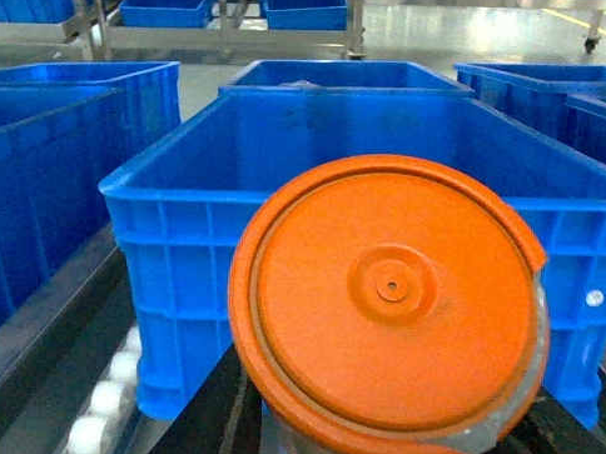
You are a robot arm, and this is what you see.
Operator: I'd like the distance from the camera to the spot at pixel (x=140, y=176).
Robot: About 317 millimeters
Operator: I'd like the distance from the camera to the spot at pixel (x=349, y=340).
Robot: About 63 millimeters
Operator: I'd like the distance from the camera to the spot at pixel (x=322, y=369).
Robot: About 63 millimeters
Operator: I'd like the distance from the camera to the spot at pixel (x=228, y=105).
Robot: About 623 millimeters
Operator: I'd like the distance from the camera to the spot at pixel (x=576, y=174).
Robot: About 352 millimeters
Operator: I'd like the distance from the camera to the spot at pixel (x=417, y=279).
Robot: About 65 millimeters
